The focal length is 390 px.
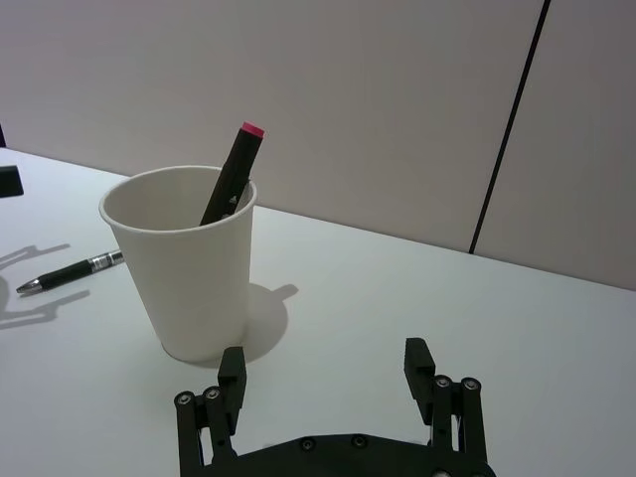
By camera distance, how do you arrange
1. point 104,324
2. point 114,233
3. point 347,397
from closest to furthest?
1. point 114,233
2. point 347,397
3. point 104,324

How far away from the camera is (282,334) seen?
0.318 metres

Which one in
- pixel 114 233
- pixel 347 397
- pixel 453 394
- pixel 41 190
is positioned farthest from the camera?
pixel 41 190

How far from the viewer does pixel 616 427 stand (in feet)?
0.858

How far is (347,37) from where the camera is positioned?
34.2cm

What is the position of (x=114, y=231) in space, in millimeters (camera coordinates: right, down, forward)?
(-115, -5, 224)

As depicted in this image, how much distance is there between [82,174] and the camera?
529 mm

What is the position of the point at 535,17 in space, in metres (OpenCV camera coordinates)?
(0.164, -0.165, 0.289)

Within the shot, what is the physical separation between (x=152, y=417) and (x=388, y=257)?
0.826 feet

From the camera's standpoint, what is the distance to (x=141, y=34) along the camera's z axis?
41.2cm

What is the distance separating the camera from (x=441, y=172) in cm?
37.4

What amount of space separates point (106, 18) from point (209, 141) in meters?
0.165

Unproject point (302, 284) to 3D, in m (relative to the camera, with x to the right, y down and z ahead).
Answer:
(-0.011, 0.043, 0.367)

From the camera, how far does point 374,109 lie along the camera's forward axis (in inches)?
14.43

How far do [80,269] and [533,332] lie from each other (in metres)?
0.400

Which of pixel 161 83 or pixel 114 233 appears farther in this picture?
pixel 161 83

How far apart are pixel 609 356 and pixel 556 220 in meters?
0.122

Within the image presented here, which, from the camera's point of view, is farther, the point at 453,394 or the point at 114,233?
the point at 114,233

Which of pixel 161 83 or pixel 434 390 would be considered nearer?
pixel 434 390

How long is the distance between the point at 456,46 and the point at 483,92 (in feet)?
0.146

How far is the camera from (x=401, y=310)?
342 mm

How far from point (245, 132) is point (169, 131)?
26.3 cm

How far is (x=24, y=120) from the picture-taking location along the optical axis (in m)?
0.547
